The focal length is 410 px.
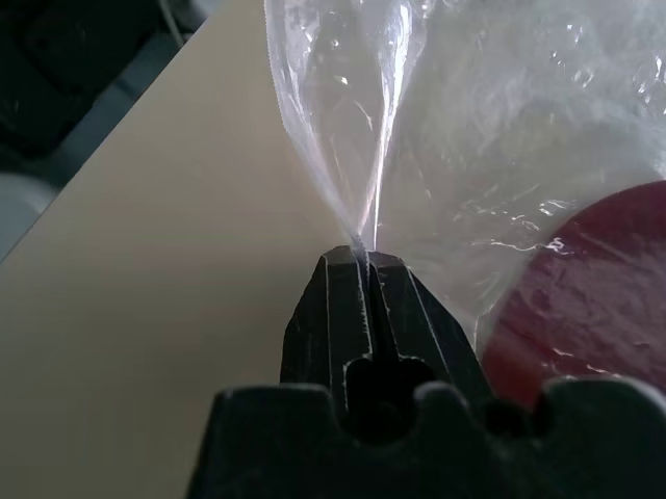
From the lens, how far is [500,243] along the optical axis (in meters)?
0.115

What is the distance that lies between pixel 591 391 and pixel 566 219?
0.262 feet

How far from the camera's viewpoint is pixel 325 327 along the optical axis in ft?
0.218

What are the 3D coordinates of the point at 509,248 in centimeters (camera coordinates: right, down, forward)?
(5.1, 0.0, 11.6)

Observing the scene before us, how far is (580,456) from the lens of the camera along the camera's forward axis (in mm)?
49

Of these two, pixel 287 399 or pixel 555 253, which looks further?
pixel 555 253

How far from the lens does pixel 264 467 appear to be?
0.162 ft

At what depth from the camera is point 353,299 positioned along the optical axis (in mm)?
72

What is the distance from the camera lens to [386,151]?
4.45 inches

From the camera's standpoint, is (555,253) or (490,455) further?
(555,253)

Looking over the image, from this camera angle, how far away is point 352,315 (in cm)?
6.8

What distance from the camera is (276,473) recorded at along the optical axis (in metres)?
0.049

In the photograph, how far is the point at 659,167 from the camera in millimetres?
130

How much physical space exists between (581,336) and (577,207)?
4.1cm

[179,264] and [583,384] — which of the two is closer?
[583,384]

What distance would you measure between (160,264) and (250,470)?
0.206 ft

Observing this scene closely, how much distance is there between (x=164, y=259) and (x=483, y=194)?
0.291ft

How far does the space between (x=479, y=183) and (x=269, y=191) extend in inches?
2.40

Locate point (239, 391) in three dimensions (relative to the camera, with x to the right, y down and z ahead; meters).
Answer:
(-0.013, 0.020, 0.059)

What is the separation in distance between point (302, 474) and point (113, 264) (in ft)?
0.236

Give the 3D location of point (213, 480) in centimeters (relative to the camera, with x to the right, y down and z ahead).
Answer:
(-1.3, 2.7, 4.8)
